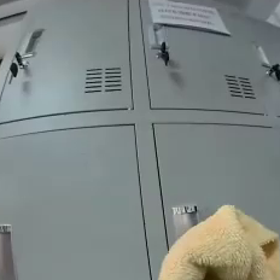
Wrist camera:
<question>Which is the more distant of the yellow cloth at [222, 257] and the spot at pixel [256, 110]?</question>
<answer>That's the spot at pixel [256, 110].</answer>
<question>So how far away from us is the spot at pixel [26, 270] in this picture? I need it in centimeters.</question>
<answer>Its depth is about 20.6 cm.</answer>
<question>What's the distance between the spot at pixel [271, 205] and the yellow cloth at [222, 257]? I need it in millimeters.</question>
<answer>Close to 287 mm.</answer>
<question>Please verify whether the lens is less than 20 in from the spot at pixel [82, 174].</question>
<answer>Yes.</answer>
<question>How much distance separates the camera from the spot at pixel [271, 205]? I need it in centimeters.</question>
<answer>It's about 26.6 cm away.</answer>
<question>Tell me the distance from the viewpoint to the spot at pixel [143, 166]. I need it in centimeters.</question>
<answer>About 28.6 cm.</answer>
